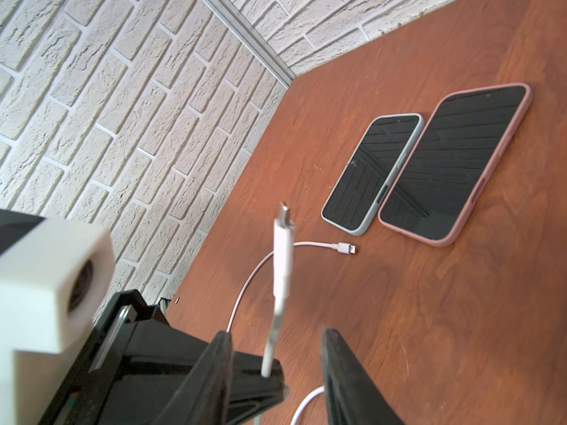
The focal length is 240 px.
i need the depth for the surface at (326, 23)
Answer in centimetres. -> Around 50.8 cm.
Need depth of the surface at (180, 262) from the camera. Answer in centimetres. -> It's roughly 69.8 cm from the lens.
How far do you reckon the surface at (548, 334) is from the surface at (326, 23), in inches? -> Close to 22.8 in.
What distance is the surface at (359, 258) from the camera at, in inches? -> Depth: 10.3 in.
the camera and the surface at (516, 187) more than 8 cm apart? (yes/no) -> yes
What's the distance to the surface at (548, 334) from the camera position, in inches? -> That's 5.6 in.
